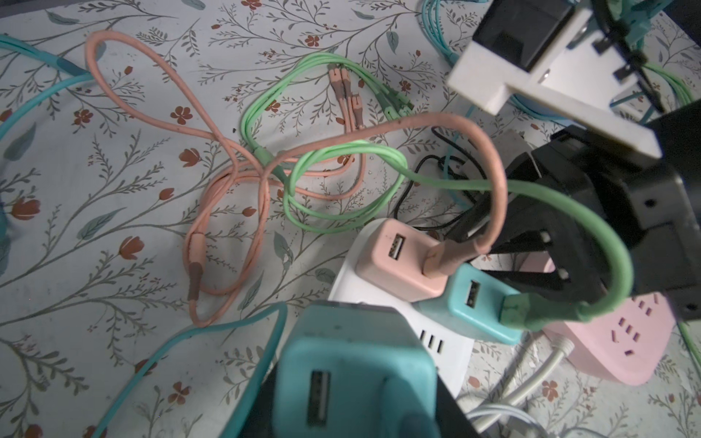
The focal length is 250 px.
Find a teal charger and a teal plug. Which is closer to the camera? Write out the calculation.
Teal charger: at (356, 382), depth ≈ 6.1 cm
Teal plug: at (466, 309), depth ≈ 12.2 cm
Compare the depths: 6.1 < 12.2
Answer: teal charger
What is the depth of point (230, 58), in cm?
23.6
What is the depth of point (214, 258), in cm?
17.9
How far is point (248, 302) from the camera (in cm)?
17.4
